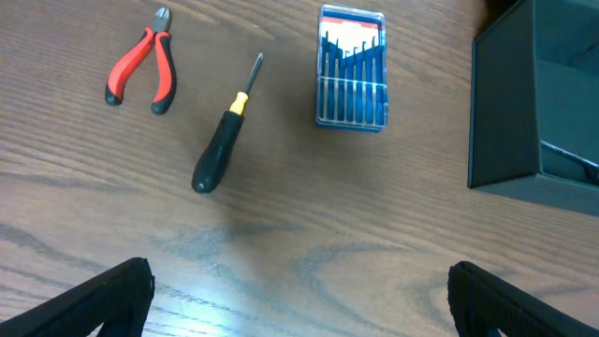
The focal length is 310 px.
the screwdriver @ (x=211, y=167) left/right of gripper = left
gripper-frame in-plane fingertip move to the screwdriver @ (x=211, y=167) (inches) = left 3.0, then down 1.6
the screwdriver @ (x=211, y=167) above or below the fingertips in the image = above
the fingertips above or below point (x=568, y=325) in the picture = above
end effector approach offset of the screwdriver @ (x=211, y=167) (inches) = 6.4
